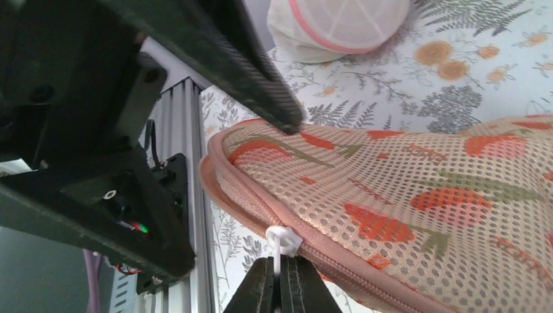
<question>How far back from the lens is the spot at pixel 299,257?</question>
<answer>0.088 m</answer>
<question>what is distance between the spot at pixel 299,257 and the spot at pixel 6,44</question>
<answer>0.106 m</answer>
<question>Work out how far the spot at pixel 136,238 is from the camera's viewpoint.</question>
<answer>0.126 m</answer>
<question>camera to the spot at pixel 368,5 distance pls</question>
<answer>0.395 m</answer>
